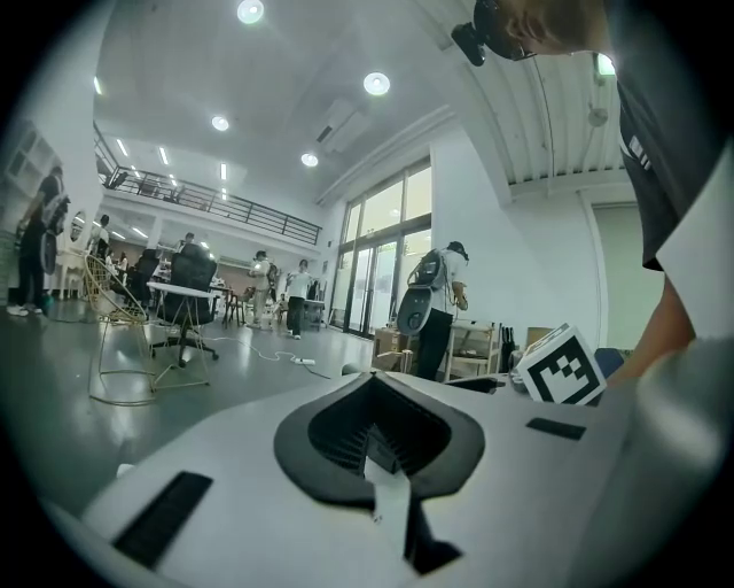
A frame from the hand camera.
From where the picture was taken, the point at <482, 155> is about one hundred thirty-two centimetres away.
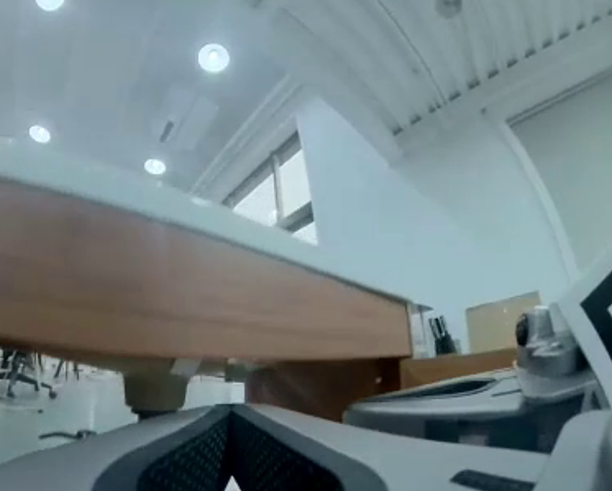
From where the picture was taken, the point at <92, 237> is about nine centimetres away.
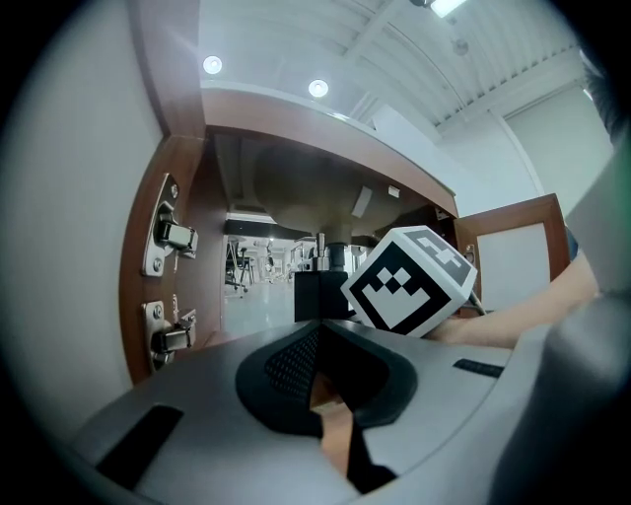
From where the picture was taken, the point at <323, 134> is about fifteen centimetres away.
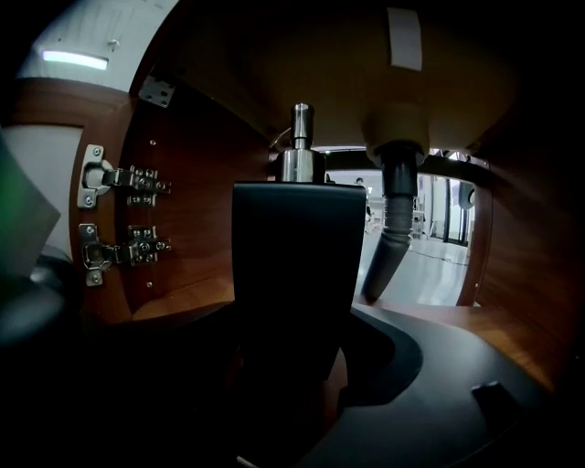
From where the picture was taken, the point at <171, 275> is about sixteen centimetres away.
